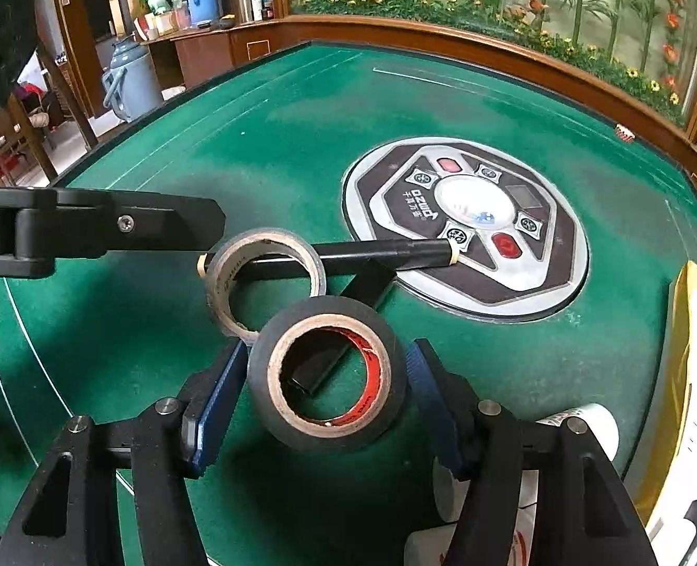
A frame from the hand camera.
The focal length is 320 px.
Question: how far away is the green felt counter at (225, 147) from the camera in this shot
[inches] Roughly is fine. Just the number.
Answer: 10

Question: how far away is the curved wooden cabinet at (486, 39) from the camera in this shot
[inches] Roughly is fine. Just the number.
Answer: 31

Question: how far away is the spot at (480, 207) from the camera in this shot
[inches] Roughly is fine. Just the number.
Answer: 8

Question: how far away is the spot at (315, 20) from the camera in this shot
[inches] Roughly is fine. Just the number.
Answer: 38

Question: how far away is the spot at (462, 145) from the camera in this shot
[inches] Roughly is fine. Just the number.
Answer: 10

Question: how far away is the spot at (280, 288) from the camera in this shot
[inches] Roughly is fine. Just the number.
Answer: 7

